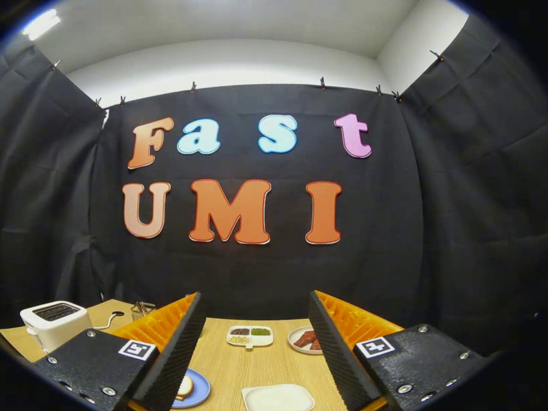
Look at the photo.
**Give the 3D distance separating the white divided tray located at [249, 336] and the square black-and-white marker located at [137, 349]. (in millimeters)**
704mm.

**Hey, which is nearer the camera, the white divided tray located at [249, 336] or the wooden table located at [278, 363]?**
The wooden table.

**Check which of point [80, 287] and the square black-and-white marker located at [137, 349] is farther from the camera.**
Point [80, 287].

**Depth reading at point [380, 252]? (in millimeters)**
902mm.

**Tell me the distance from the viewpoint to point [92, 240]. (in millimeters)**
944mm.

**Find the depth of point [243, 43]. (in millimeters)**
1505mm.

